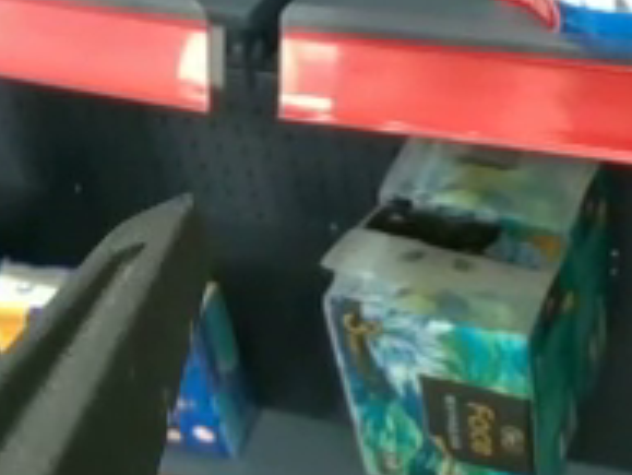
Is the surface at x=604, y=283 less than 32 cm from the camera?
No

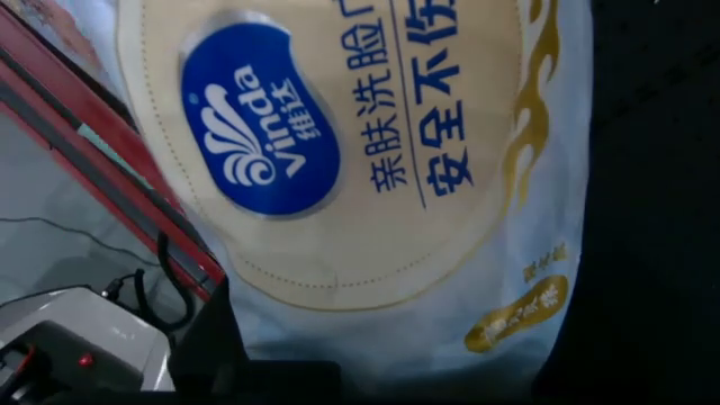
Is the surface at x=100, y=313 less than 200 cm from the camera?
Yes

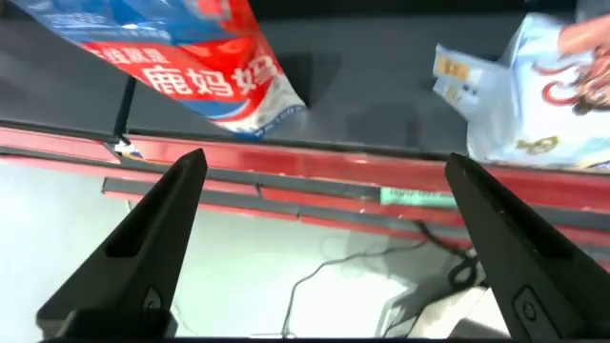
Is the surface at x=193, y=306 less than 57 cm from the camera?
No

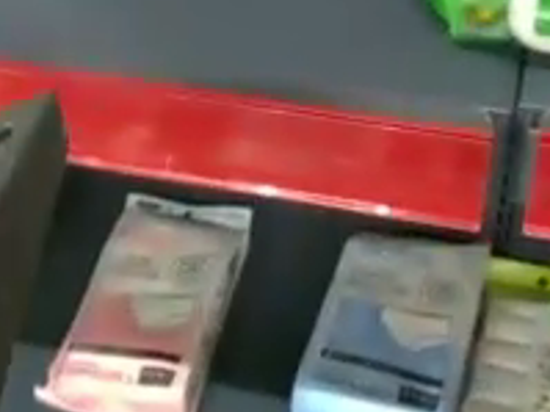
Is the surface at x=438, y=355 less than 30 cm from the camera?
No

